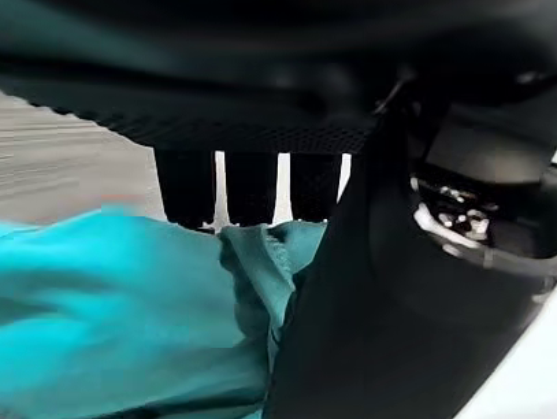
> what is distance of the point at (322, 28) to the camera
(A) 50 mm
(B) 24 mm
(A)
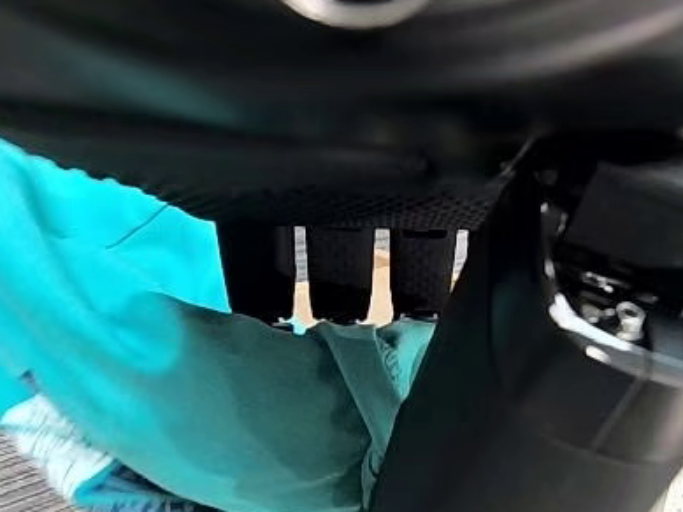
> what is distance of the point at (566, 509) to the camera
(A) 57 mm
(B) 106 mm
(A)
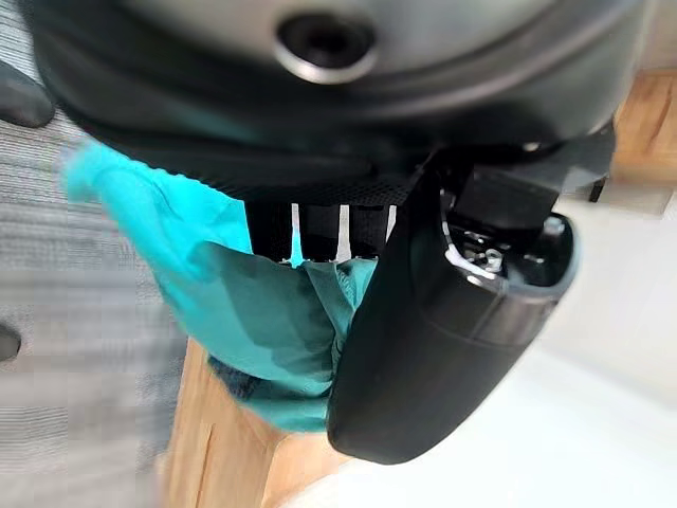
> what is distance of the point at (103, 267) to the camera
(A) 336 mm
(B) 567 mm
(B)
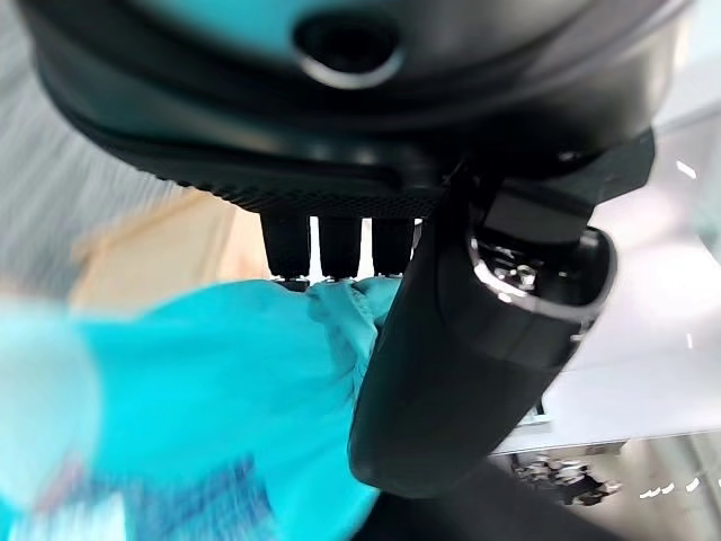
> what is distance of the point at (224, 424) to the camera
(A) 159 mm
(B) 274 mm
(A)
